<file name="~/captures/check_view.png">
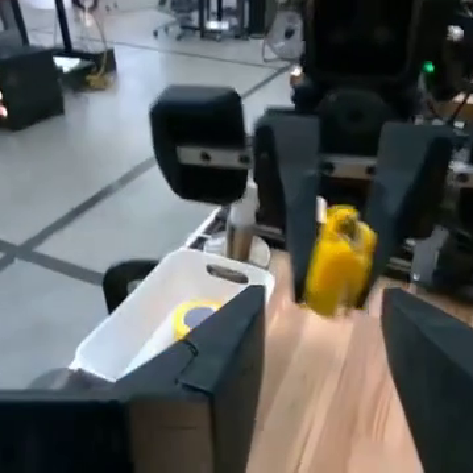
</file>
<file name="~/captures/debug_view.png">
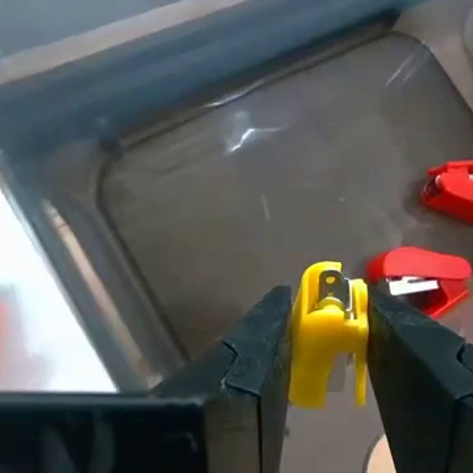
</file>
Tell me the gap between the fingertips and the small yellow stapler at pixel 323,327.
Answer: 1.9 cm
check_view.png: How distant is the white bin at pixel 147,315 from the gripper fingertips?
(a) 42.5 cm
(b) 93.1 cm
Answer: a
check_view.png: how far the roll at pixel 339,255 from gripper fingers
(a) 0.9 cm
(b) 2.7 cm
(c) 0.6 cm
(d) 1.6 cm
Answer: b
